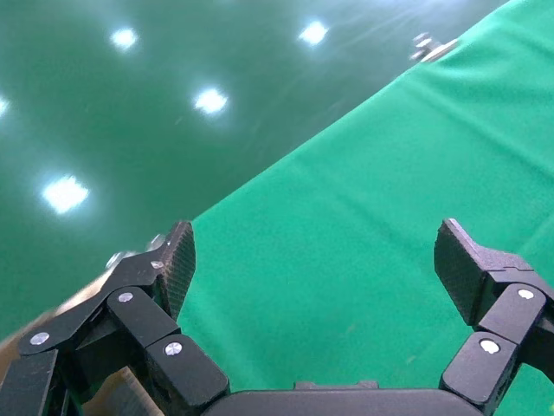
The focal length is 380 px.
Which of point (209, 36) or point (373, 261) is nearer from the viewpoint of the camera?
point (373, 261)

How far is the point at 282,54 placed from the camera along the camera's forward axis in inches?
26.90

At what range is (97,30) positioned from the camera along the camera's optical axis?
0.722m

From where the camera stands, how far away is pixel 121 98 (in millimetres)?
639

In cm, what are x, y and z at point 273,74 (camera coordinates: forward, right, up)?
(65.9, -0.6, 23.3)

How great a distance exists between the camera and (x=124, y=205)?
0.542 meters

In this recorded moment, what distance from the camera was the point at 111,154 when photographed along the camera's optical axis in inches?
23.01

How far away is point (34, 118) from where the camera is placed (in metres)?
0.626

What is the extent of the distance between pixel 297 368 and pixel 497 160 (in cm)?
42.9

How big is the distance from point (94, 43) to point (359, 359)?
70.0 centimetres

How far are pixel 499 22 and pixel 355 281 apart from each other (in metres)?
0.612

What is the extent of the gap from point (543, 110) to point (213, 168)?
0.553 meters

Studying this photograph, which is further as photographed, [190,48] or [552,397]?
[190,48]

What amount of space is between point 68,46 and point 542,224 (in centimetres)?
84.3

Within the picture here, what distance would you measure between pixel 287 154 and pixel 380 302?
0.255m

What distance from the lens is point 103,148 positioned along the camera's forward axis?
0.591 metres

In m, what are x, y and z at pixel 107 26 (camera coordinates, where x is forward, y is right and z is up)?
(0.726, -0.321, 0.344)

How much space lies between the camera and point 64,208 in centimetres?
54.3

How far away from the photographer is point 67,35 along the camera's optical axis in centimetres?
71.8

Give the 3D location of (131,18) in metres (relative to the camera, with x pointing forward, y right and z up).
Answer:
(0.734, -0.280, 0.364)
